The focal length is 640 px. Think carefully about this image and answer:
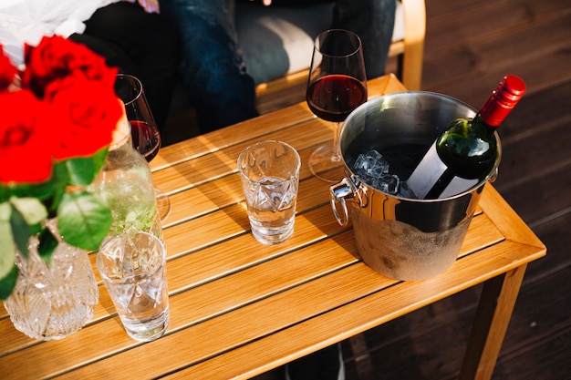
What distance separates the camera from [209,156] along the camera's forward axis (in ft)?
3.91

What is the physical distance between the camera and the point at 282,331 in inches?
36.8

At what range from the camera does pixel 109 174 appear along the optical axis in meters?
0.97

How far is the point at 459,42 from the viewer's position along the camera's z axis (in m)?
2.30

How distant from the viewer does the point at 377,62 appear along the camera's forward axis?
170 cm

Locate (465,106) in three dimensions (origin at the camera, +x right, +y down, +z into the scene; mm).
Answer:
(271, -126, 956)

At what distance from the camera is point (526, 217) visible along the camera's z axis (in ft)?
5.74

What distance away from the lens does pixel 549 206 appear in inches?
69.9

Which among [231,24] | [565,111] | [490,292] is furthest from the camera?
[565,111]

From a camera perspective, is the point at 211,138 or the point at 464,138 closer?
the point at 464,138

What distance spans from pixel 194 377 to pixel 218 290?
0.47 ft

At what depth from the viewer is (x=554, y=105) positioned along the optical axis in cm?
205

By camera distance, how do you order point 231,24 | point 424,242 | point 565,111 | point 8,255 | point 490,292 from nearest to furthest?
point 8,255, point 424,242, point 490,292, point 231,24, point 565,111

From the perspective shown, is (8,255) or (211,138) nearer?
(8,255)

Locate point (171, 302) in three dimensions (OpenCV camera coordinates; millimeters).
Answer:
(-174, 174, 976)

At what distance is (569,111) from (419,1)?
0.71 meters

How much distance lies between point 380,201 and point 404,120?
0.21 m

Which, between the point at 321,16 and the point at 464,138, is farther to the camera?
the point at 321,16

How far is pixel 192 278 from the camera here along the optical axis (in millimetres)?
1003

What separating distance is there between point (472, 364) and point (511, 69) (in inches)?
49.3

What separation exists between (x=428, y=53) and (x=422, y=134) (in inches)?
52.7

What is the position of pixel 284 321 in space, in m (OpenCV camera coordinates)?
(0.00, 0.20, 0.95)

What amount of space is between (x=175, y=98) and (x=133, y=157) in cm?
75
